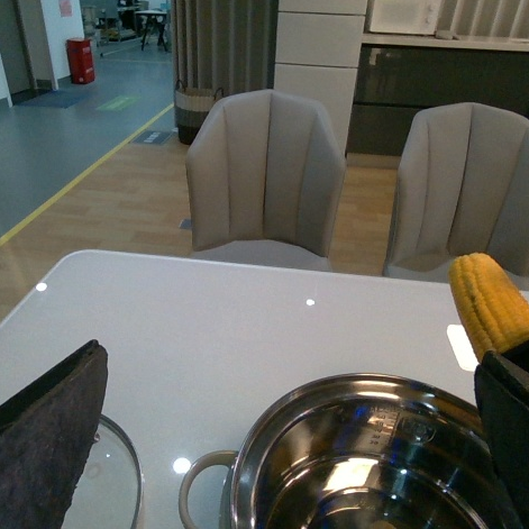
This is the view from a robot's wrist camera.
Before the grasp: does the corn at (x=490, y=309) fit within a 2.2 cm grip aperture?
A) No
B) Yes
A
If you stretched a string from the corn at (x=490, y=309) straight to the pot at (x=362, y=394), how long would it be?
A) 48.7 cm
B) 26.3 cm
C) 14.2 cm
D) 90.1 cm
C
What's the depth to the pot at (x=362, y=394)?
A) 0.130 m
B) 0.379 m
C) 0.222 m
B
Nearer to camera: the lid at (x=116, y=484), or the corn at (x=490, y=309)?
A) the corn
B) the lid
A
